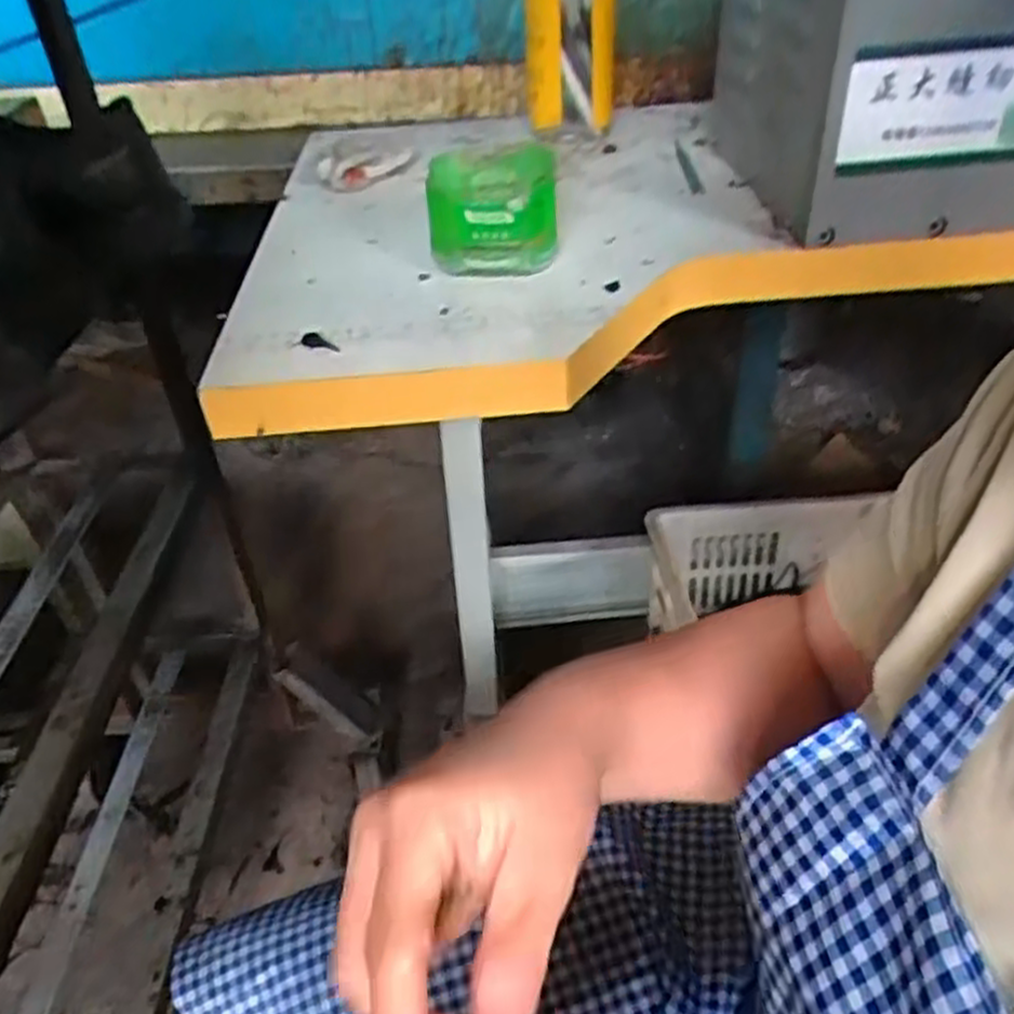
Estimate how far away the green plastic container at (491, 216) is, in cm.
57.0
